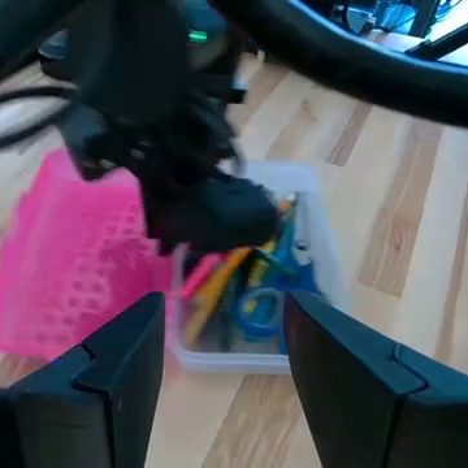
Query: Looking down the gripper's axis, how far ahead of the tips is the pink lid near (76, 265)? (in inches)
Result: 9.9 inches
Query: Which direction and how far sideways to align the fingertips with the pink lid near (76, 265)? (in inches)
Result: left: 4.4 inches
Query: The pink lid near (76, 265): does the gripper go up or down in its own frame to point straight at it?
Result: down
